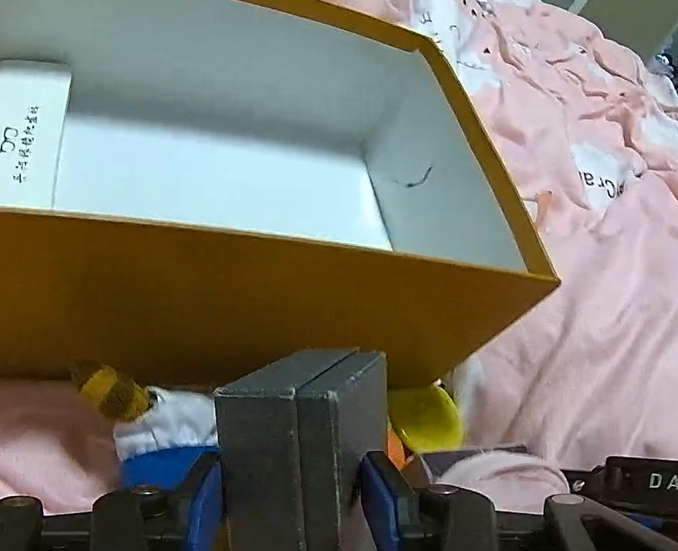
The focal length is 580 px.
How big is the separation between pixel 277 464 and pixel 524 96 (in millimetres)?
659

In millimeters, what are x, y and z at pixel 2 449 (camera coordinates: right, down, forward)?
(-146, 73, 212)

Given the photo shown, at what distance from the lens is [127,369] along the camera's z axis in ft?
0.818

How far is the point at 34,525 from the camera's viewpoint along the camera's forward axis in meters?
0.077

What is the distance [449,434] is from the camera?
13.26 inches

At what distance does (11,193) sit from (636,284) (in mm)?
398

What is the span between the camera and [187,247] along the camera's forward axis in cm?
19.4

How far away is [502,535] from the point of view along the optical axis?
0.303 ft

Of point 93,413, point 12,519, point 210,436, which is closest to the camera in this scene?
point 12,519

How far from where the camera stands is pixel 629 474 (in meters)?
0.216

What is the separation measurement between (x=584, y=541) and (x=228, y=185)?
13.17 inches

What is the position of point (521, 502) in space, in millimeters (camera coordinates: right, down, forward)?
(77, 91, 216)

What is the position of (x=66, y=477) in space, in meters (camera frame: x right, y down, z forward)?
(-0.117, 0.086, 0.218)

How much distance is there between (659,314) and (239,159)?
307mm

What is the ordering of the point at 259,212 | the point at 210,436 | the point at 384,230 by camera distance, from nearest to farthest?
the point at 210,436
the point at 259,212
the point at 384,230

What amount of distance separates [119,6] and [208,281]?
0.218m

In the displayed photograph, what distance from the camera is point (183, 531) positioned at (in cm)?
9.2

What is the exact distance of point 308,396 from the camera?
12.7 cm

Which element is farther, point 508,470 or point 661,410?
point 661,410

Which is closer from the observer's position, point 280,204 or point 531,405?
point 531,405

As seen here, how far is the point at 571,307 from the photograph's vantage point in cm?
35.8

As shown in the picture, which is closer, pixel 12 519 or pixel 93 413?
pixel 12 519

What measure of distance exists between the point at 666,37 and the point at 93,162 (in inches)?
104.47
